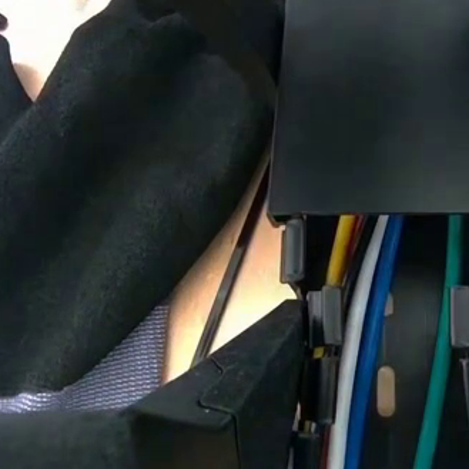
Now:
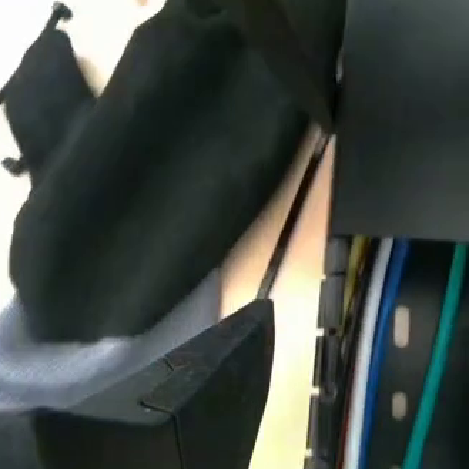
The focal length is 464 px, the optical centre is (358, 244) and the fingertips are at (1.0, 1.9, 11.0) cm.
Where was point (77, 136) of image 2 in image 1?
[4, 146]
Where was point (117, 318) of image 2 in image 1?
[46, 364]
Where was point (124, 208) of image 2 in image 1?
[60, 231]
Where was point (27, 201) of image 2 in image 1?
out of view
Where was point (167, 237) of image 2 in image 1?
[105, 265]
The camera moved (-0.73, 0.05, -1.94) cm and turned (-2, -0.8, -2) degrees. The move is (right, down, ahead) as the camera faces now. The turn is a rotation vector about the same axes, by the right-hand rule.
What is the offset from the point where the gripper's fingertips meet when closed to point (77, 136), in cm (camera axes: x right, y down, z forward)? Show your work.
Same point in image 1: (4, 146)
Lens distortion: small
Corrected for the turn = (4, 146) rotated by (2, 0.8, 2) degrees = (15, 118)
Shift in x = 15 − 77 = -62 px
Pixels from centre = 15 − 358 = -343 px
Depth = (focal length × move right − pixels from centre × move ahead) ÷ shift = (464 × (-0.73) − (-343) × (-1.94)) ÷ (-62) = (-338.72 − 665.42) ÷ (-62) = -1004.14 ÷ (-62) = 16.2 cm
Right of the camera ≈ -10.0 cm
Down from the camera ≈ -3.8 cm
Offset = (right, down, depth) − fingertips = (-10.0, -3.8, 16.2) − (1.0, 1.9, 11.0) = (-11.0, -5.7, 5.2) cm
Would closing now pinch that exact spot? no
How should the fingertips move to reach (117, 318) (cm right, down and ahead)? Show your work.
Same point in image 1: (46, 364)
Lens distortion: small
Corrected for the turn = (46, 364) rotated by (2, 0.8, 2) degrees = (54, 335)
Shift in x = 54 − 117 = -63 px
Pixels from centre = 54 − 358 = -304 px
Depth = (focal length × move right − pixels from centre × move ahead) ÷ shift = (464 × (-0.73) − (-304) × (-1.94)) ÷ (-63) = (-338.72 − 589.76) ÷ (-63) = -928.48 ÷ (-63) = 14.7 cm
Right of the camera = (x − centre x) × depth ÷ focal length = (117 − 358) × 14.7 ÷ 464 = -7.6 cm
Down from the camera = (y − centre y) × depth ÷ focal length = (318 − 244) × 14.7 ÷ 464 = 2.3 cm
Offset = (right, down, depth) − fingertips = (-7.6, 2.3, 14.7) − (1.0, 1.9, 11.0) = (-8.6, 0.4, 3.7) cm
Would closing now pinch that exact spot? no
